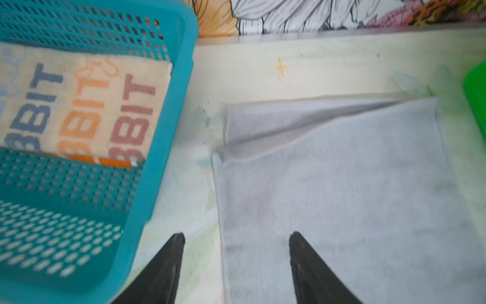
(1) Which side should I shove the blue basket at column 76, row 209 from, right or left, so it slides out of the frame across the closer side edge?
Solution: right
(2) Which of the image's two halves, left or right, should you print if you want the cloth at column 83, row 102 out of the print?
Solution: right
